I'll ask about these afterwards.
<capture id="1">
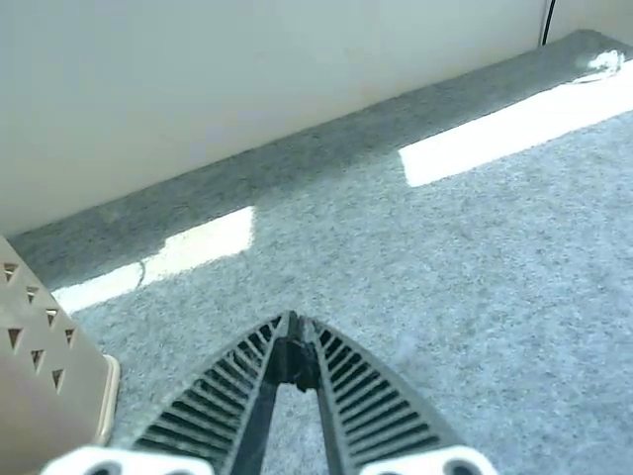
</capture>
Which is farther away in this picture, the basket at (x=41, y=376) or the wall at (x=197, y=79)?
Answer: The wall.
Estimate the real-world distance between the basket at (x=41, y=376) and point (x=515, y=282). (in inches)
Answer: Around 9.8 inches.
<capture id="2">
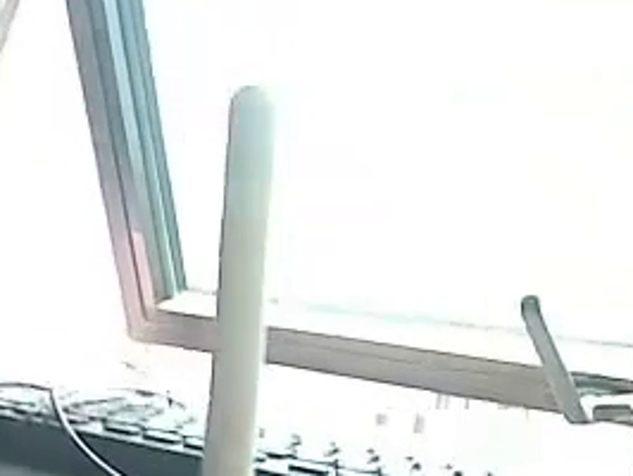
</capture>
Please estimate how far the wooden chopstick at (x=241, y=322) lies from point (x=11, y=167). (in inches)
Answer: Around 30.2 inches.
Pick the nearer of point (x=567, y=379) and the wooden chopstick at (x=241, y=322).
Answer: The wooden chopstick at (x=241, y=322).
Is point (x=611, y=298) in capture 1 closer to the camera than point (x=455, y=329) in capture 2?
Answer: Yes.
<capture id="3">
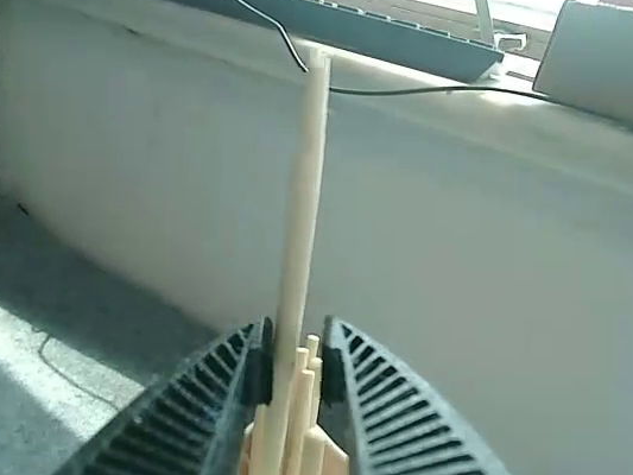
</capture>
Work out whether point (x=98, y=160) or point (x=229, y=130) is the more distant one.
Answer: Point (x=98, y=160).
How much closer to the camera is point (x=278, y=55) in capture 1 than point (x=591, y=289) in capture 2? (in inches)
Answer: 15.1 inches.
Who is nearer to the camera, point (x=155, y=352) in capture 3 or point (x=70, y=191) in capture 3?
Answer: Point (x=155, y=352) in capture 3.
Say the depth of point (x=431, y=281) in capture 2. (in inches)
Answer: Around 34.2 inches.
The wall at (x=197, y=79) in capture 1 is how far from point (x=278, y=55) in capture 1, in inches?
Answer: Around 3.1 inches.
